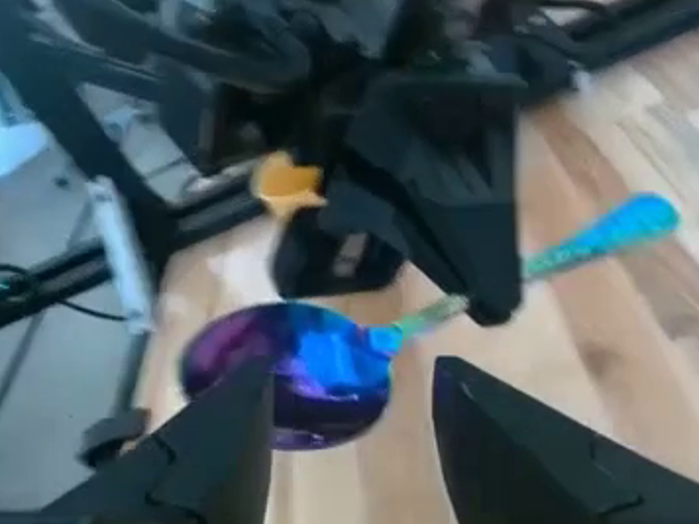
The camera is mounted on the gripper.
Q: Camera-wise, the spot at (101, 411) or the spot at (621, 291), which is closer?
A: the spot at (621, 291)
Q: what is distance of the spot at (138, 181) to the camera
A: 23.9 in
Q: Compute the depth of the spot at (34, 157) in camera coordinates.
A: 162.8 in
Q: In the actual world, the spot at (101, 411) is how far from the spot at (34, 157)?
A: 165.1 in
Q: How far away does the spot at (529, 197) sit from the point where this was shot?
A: 18.9 in
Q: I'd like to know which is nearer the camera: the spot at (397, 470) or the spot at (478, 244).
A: the spot at (478, 244)
